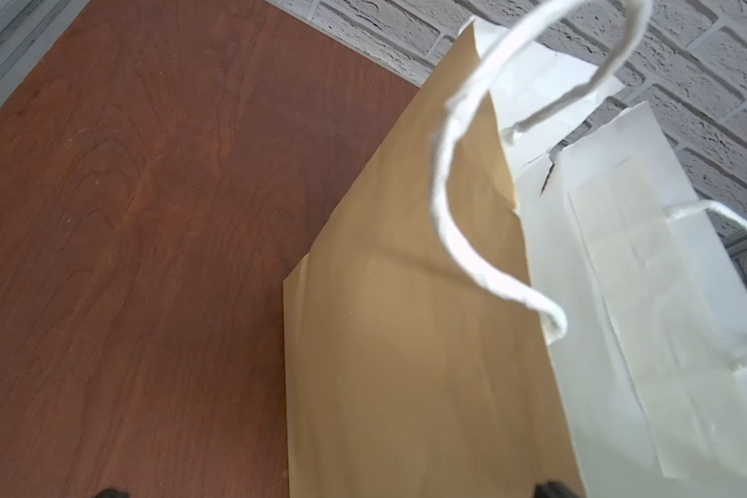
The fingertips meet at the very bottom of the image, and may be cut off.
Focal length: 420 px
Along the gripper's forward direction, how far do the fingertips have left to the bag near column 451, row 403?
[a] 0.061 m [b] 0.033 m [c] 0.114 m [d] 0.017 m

a

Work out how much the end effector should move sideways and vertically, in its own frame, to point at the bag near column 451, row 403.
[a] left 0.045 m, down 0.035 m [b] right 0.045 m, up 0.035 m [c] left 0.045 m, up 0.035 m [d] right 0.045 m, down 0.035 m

d

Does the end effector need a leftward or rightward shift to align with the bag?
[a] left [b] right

b

